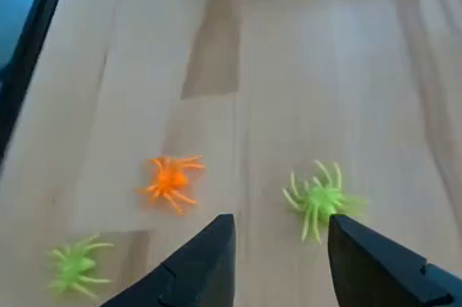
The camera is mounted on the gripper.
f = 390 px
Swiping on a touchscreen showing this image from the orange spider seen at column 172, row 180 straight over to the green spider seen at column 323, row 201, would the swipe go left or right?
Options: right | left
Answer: right
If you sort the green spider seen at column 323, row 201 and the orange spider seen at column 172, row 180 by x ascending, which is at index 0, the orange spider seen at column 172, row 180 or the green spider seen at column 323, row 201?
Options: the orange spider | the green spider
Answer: the orange spider
